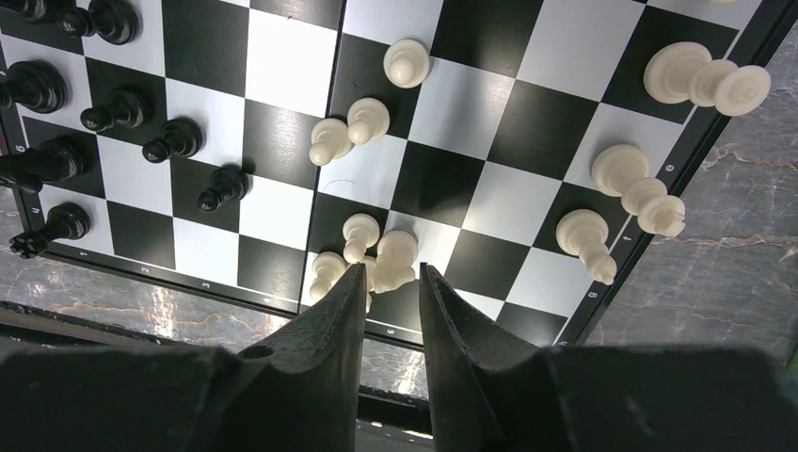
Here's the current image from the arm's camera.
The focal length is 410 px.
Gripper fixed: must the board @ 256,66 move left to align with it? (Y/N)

N

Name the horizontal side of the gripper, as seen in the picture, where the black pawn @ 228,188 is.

left

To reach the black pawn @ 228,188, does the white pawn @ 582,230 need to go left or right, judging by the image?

left

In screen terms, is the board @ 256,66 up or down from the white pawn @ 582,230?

up

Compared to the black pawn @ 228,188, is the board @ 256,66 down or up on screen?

up

